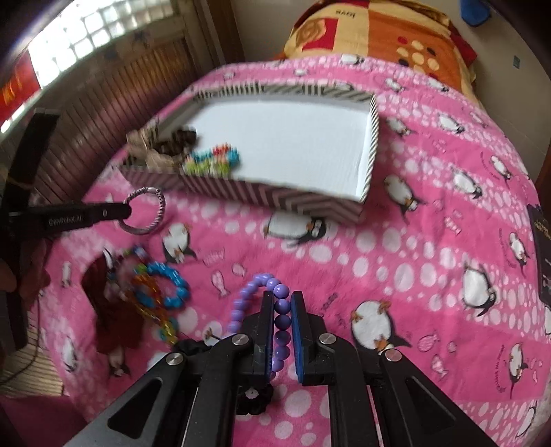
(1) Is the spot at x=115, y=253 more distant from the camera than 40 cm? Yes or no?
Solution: No.
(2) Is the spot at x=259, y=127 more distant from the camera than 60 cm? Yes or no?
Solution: No.
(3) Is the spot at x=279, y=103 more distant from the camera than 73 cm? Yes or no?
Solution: No.
